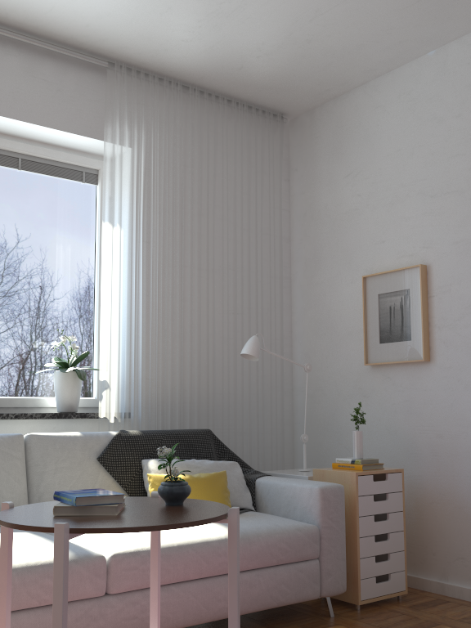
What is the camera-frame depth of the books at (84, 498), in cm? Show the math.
Edge pixels: (53, 498), (124, 495)
True size across the view ≈ 18.9 cm
Size in the image = √((124 − 53)² + (498 − 495)²) = 71 px
Focal length ≈ 730 px
Distance = focal length × true size ÷ size in the image = 730 × 18.9 ÷ 71 = 194.3 cm
